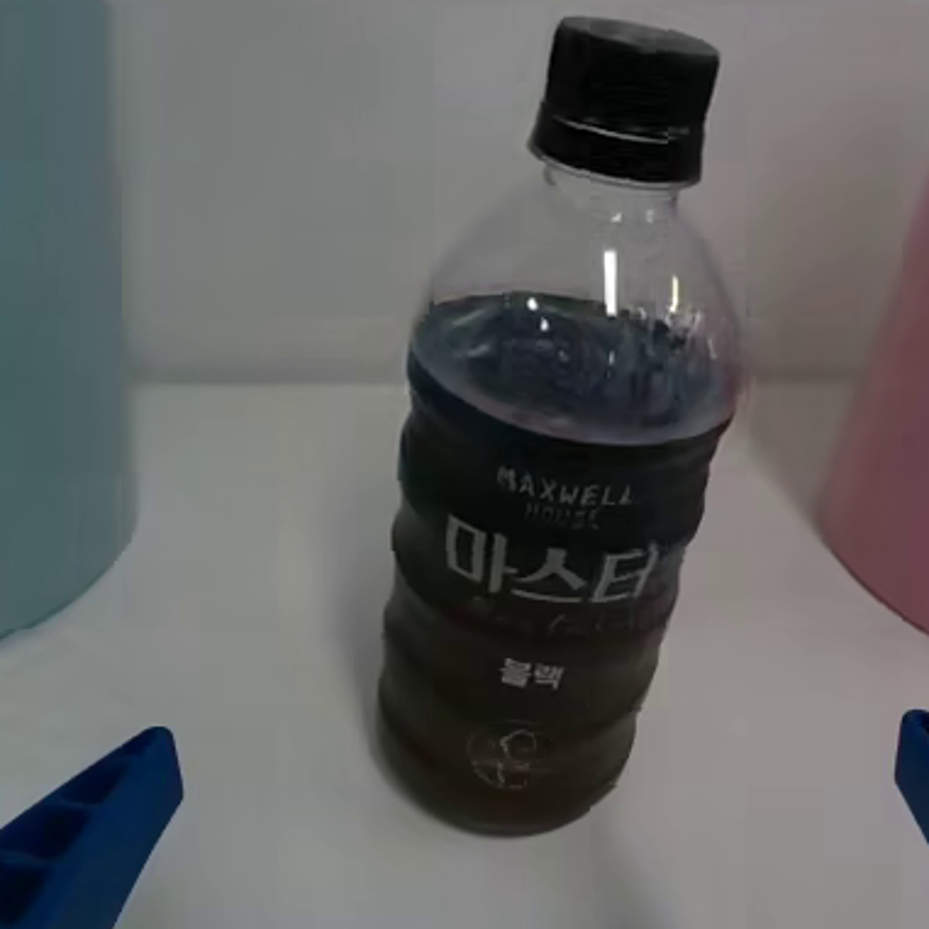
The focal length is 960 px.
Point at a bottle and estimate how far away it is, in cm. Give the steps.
Pixel: (559, 464)
Opposite edges: (408, 380), (707, 471)
Apparent size = sqrt((707 - 408)**2 + (471 - 380)**2) = 313 px
Actual size ~ 6.2 cm
Distance = focal length * actual size / apparent size = 960 * 6.2 / 313 = 19.0 cm
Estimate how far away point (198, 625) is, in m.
0.287
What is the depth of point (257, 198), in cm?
37.5
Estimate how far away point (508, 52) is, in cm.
36.9
